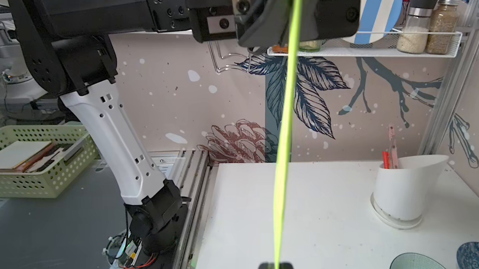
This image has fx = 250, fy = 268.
1. Suppose the paper seen at (14,154) gets flicked horizontally so it crosses the whole picture before leaving. Does it go right or left?
A: right
B: left
A
2. Pushing the white cup from its left side in the image, would it travel toward the middle or the edge of the photo?
A: the middle
B: the edge
B
